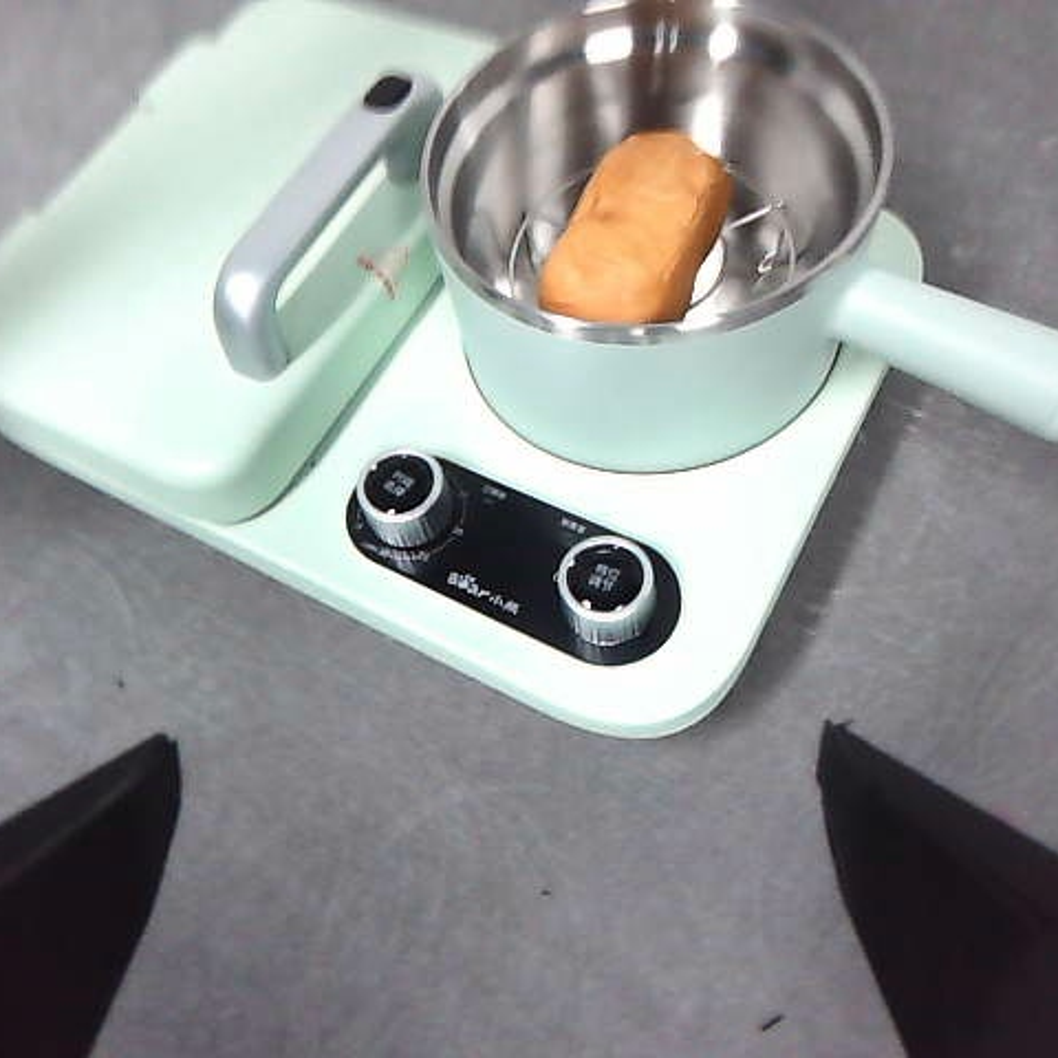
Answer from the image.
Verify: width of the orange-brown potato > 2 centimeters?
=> Yep.
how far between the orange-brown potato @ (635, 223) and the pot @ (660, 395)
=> 5.7 centimeters.
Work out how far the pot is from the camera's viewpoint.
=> 33.6 centimeters.
